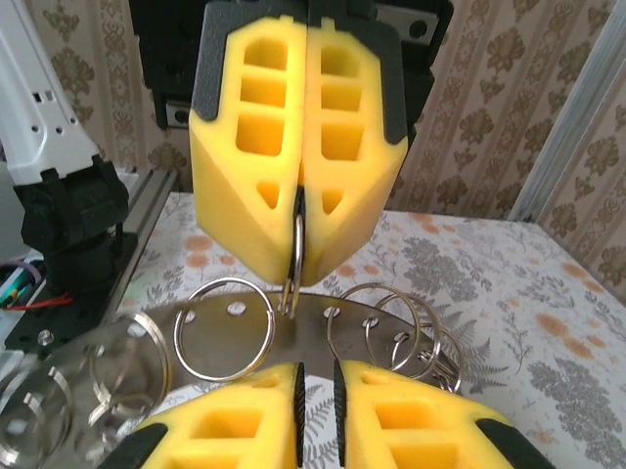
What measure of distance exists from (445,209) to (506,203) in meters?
0.138

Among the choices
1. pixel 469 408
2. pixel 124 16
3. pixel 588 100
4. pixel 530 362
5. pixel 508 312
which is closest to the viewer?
pixel 469 408

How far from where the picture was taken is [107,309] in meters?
0.418

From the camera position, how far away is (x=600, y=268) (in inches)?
26.11

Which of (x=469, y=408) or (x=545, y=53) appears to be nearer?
(x=469, y=408)

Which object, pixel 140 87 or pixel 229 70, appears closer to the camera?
pixel 229 70

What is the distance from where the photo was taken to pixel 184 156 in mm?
696

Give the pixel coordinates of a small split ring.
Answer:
(296, 256)

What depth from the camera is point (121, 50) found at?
58.9 centimetres

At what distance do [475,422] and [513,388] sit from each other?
42.0cm

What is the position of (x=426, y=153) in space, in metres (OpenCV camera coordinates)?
(0.217, -0.157, 0.746)

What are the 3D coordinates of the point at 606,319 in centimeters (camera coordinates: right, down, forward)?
(41.6, 12.1, 53.9)

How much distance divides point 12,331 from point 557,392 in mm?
568

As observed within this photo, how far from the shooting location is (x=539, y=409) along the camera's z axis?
39.4 centimetres

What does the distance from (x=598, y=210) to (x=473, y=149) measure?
242mm

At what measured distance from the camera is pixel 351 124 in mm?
90

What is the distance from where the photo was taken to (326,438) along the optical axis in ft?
1.098

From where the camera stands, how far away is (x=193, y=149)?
0.085 m
